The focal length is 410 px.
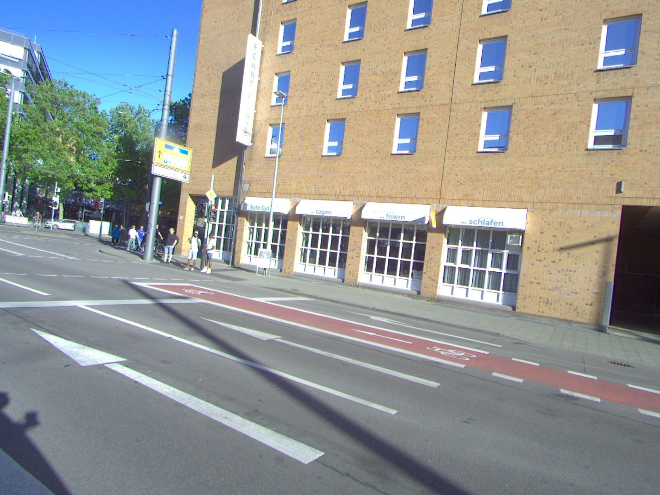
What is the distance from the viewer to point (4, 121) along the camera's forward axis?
49.4 meters

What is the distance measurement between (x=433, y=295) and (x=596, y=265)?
237 inches

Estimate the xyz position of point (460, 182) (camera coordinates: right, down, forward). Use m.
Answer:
(5.45, -2.59, 16.86)

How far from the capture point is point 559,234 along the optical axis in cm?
1472

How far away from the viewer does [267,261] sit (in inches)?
786

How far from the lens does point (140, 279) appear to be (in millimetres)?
13733

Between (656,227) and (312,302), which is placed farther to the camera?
(656,227)

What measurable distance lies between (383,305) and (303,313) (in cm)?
422

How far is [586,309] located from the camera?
1407cm

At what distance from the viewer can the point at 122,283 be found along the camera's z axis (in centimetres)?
1198

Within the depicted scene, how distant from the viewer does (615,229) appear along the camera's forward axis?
45.3ft

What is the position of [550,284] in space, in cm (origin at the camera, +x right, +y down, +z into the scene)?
(813, 129, 1475)

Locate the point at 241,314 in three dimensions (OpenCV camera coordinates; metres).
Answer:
(-1.99, 1.47, 9.27)

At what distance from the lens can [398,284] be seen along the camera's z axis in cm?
1829

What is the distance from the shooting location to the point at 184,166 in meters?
22.5

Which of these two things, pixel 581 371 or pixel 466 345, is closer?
pixel 581 371

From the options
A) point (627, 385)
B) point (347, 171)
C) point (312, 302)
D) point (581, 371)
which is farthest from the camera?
point (347, 171)

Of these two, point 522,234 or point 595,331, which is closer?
point 595,331

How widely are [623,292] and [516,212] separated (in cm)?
1477

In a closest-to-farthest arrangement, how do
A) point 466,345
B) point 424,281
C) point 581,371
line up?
1. point 581,371
2. point 466,345
3. point 424,281

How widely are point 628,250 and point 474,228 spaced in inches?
693

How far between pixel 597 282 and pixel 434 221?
20.2 feet

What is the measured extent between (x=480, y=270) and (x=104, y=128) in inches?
2500
